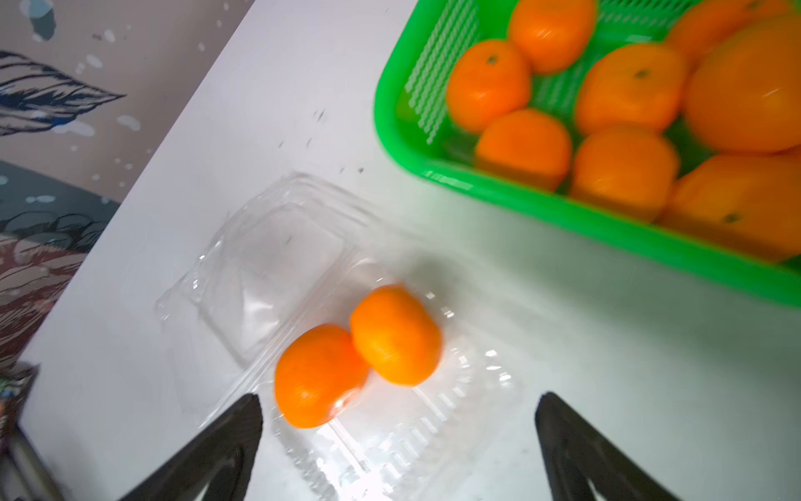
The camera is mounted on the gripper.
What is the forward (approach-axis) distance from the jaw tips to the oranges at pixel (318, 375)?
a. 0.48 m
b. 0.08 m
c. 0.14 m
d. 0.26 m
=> b
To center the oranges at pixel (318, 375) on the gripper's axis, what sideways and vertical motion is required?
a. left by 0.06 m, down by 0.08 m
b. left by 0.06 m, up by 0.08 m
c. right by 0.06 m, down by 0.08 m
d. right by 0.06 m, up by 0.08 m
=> a
